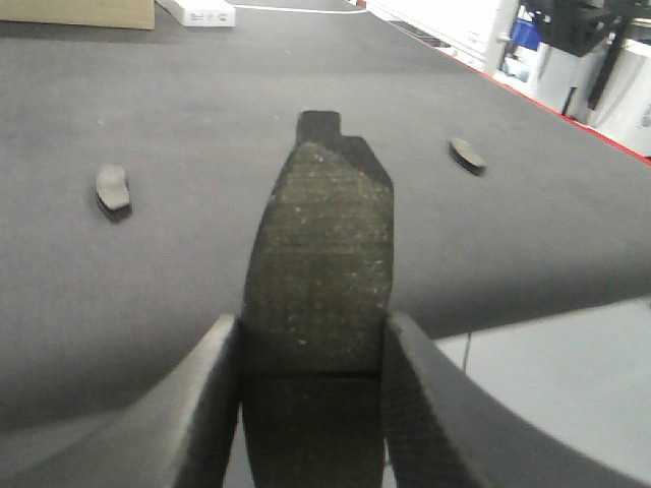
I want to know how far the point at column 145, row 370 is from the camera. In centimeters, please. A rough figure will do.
It's 44cm away.
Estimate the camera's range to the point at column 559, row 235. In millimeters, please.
667mm, roughly.
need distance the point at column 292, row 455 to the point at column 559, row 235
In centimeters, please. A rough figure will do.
About 64cm, straight-line.
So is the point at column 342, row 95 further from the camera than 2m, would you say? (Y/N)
N
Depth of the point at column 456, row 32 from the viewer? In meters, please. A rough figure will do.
It's 1.43m away.
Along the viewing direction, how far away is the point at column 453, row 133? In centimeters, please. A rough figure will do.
92cm or so.
